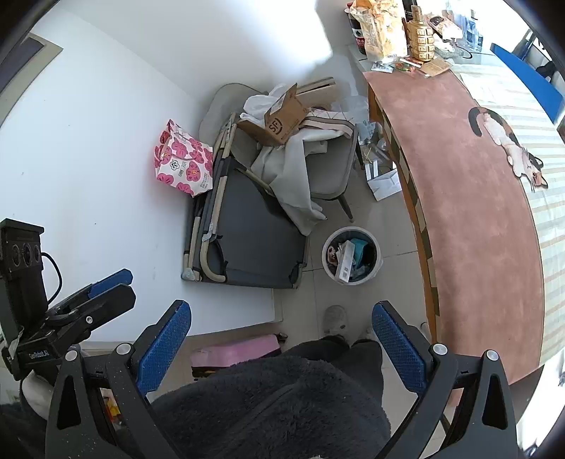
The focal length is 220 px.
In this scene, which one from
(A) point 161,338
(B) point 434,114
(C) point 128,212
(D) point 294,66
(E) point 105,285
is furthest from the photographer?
(D) point 294,66

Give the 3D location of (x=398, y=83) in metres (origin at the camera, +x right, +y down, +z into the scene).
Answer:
(0.345, -0.465, 0.466)

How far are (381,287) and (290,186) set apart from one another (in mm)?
673

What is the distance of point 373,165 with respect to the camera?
1.051 meters

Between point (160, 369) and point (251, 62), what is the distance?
0.981m

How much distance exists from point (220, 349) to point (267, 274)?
15.20 inches

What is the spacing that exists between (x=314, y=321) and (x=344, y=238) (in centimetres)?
47.9

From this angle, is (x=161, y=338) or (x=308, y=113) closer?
(x=161, y=338)

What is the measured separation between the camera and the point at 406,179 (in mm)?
532

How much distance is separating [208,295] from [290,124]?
0.696 metres

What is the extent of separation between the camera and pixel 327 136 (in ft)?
2.427

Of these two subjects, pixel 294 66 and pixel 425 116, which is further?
pixel 294 66

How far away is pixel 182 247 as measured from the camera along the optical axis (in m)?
0.665

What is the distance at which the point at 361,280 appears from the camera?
0.832 metres

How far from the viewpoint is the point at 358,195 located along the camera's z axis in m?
1.179

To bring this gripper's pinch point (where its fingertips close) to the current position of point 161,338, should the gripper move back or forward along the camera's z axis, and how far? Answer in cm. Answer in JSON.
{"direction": "back", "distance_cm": 5.5}

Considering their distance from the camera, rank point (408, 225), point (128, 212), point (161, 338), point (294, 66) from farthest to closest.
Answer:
1. point (408, 225)
2. point (294, 66)
3. point (128, 212)
4. point (161, 338)

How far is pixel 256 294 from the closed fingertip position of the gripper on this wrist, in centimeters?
94.4

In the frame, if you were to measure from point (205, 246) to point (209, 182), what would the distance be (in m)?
0.208

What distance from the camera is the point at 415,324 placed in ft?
2.882

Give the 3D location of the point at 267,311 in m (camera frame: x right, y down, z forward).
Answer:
(-0.091, 0.386, 1.085)

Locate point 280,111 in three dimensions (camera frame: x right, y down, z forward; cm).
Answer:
(-1.6, -44.9, 68.9)

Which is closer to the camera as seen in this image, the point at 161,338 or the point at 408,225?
the point at 161,338

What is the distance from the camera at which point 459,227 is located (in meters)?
0.340

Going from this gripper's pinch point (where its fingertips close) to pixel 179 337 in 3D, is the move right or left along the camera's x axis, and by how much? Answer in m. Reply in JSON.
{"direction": "left", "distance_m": 0.053}

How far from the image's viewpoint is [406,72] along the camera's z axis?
0.459 meters

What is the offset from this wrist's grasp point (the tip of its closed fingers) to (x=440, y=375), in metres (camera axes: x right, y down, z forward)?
(0.054, 0.012, -0.079)
